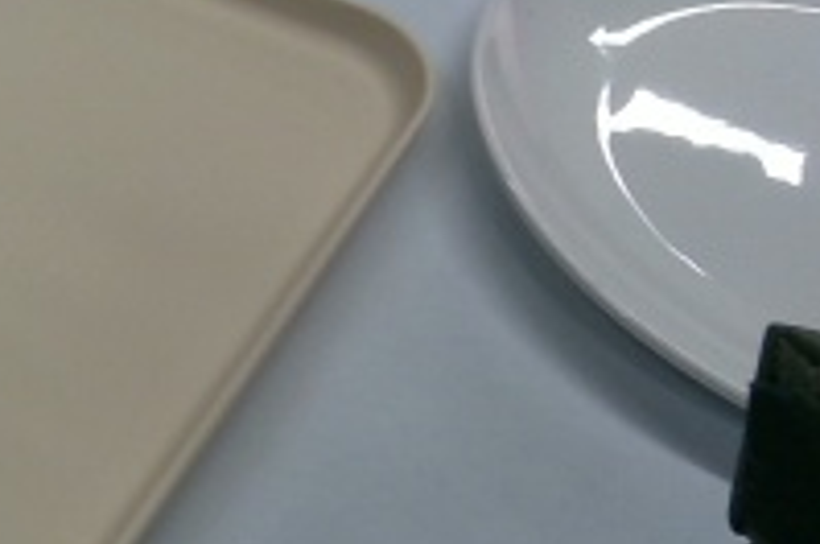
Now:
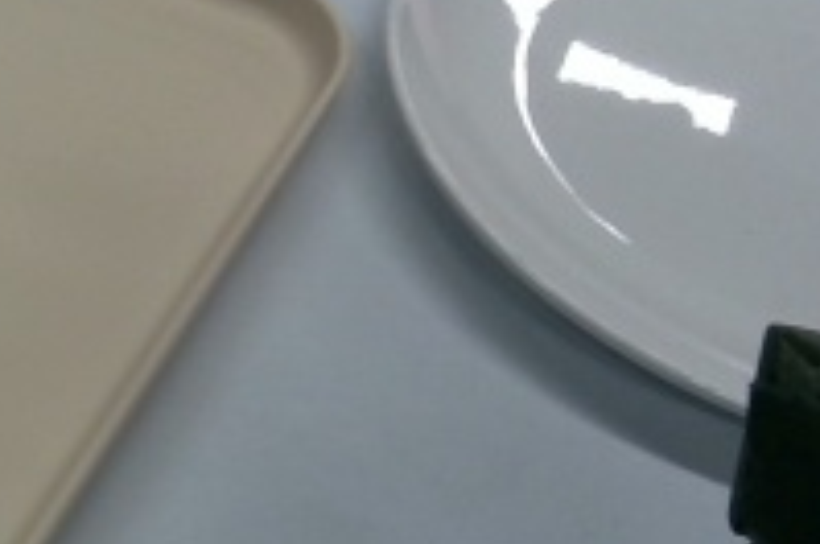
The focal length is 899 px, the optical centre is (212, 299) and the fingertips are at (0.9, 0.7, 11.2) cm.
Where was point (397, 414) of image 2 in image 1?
[475, 430]
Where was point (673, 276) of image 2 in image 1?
[747, 311]
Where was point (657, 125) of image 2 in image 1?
[731, 168]
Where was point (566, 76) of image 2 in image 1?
[646, 118]
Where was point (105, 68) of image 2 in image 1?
[197, 94]
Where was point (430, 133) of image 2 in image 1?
[514, 166]
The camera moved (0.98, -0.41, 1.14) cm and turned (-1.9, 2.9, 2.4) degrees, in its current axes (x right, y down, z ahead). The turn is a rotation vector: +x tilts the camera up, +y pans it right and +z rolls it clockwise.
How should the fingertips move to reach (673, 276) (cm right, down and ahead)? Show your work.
Match in image 1: (747, 311)
Lens distortion: small
Without the rotation = (747, 311) rotated by (1.9, -2.9, -2.4) degrees = (687, 260)
Parallax in y = 260 - 276 = -16 px
Pixels from centre = 260 - 299 = -39 px
Depth = (focal length * move down - pixels from centre * move ahead) / parallax = (899 * (-0.41) - (-39) * 1.14) / (-16) = (-368.59 - (-44.46)) / (-16) = -324.13 / (-16) = 20.3 cm
Right of the camera = (x - centre x) * depth / focal length = (673 - 212) * 20.3 / 899 = 10.4 cm
Down from the camera = (y - centre y) * depth / focal length = (276 - 299) * 20.3 / 899 = -0.5 cm
From the fingertips = (right, down, depth) - fingertips = (10.4, -0.5, 20.3) - (0.9, 0.7, 11.2) = (9.5, -1.2, 9.1) cm
Would the fingertips close on that exact spot? no
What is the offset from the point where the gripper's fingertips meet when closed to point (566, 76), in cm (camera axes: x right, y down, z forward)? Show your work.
Match in image 1: (646, 118)
Lens distortion: small
Without the rotation = (646, 118) rotated by (1.9, -2.9, -2.4) degrees = (586, 74)
Parallax in x = 586 - 566 = 20 px
Pixels from centre = 586 - 212 = 374 px
Depth = (focal length * move right - pixels from centre * move ahead) / parallax = (899 * 0.98 - 374 * 1.14) / 20 = (881.02 - 426.36) / 20 = 454.66 / 20 = 22.7 cm
Right of the camera = (x - centre x) * depth / focal length = (566 - 212) * 22.7 / 899 = 8.9 cm
Down from the camera = (y - centre y) * depth / focal length = (76 - 299) * 22.7 / 899 = -5.6 cm
From the fingertips = (right, down, depth) - fingertips = (8.9, -5.6, 22.7) - (0.9, 0.7, 11.2) = (8.0, -6.3, 11.5) cm
Would the fingertips close on that exact spot? no
